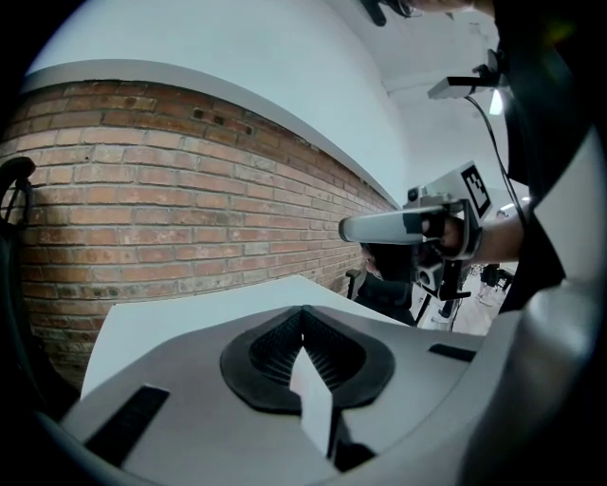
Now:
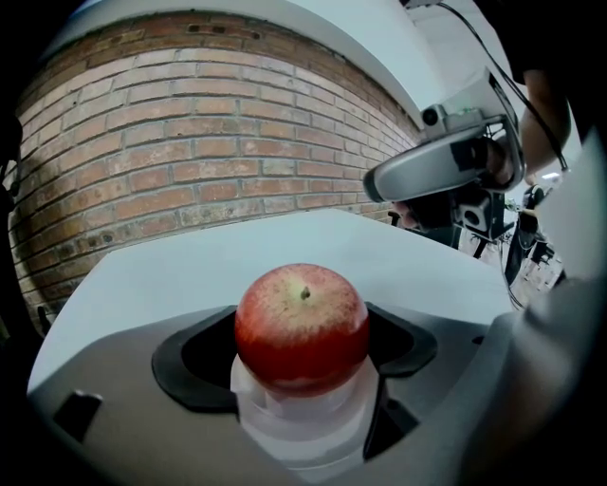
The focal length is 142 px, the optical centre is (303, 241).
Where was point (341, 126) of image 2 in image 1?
[308, 210]
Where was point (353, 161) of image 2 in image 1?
[316, 236]
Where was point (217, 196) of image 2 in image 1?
[209, 272]
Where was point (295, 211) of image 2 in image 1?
[267, 279]
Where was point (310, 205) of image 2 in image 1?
[279, 274]
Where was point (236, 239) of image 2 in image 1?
[224, 310]
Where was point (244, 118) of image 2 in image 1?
[233, 212]
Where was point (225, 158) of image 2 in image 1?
[216, 243]
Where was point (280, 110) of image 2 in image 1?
[261, 204]
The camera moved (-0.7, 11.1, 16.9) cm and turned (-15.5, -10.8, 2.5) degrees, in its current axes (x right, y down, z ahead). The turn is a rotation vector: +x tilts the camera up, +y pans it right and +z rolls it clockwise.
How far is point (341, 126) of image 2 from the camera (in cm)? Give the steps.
In image 1: (308, 210)
Lens distortion: too large to triangulate
Estimated depth ≈ 47.7 cm
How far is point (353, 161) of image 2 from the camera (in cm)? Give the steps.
In image 1: (316, 236)
Lens distortion: too large to triangulate
Estimated depth ≈ 57.7 cm
